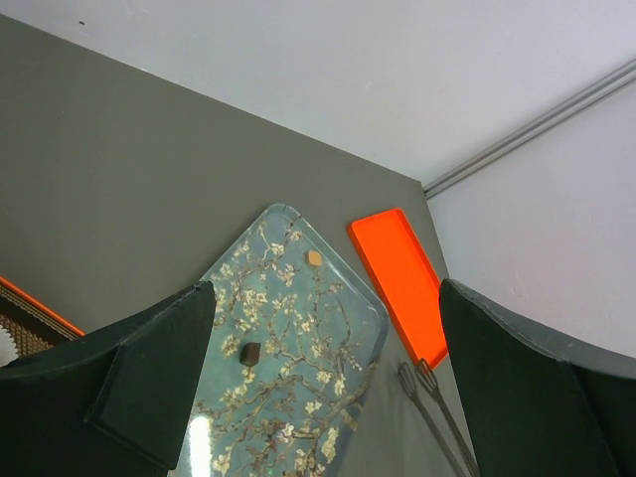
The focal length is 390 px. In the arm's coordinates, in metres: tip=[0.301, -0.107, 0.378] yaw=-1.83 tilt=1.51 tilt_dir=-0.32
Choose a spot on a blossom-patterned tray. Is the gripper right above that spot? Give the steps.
Blossom-patterned tray: pixel (279, 416)
Where the gripper would land: (97, 420)
Offset right in the picture ≈ 0.211 m
Offset up in the picture ≈ 0.030 m
Picture right, in the arm's axes = (cos(yaw), sin(yaw)) = (cos(-1.83), sin(-1.83)) = (-0.256, -0.967)
Picture up, in the arm's axes = (-sin(yaw), cos(yaw)) = (0.967, -0.256)
Move = offset right · picture right + offset up · picture up = 0.211 · (-0.256, -0.967) + 0.030 · (0.967, -0.256) = (-0.025, -0.212) m
Goal = tip + move = (0.301, -0.107) + (-0.025, -0.212) = (0.276, -0.319) m
Distance to move = √((-0.025)² + (-0.212)²) = 0.213 m
Lined up (within 0.02 m)? 0.213 ≥ 0.02, so no
